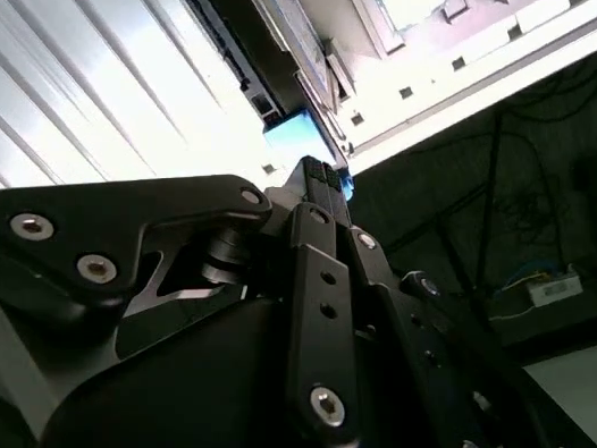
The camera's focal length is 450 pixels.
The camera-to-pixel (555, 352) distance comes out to 1.644 metres.
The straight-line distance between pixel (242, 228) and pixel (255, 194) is 0.013 metres.
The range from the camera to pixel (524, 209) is 1.334 metres.
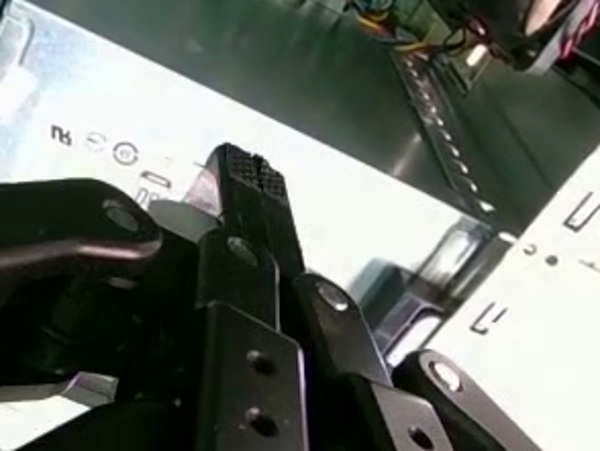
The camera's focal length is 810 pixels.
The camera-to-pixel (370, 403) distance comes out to 0.099 metres.
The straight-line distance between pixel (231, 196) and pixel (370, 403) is 0.056 metres.
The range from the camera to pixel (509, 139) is 0.271 metres.
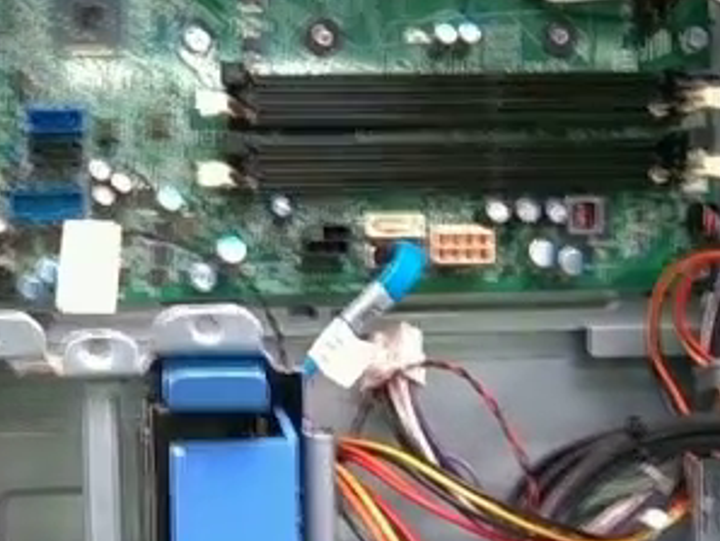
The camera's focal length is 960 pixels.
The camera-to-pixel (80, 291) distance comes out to 0.235 metres.
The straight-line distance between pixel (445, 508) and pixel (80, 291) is 0.110 metres.
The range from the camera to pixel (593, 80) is 0.327 metres.
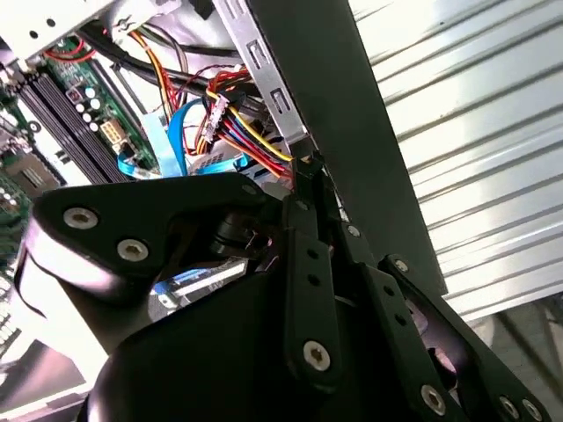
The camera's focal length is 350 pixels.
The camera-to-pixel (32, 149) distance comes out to 0.336 metres.
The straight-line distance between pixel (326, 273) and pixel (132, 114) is 0.303 metres.
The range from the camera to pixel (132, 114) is 0.328 metres.
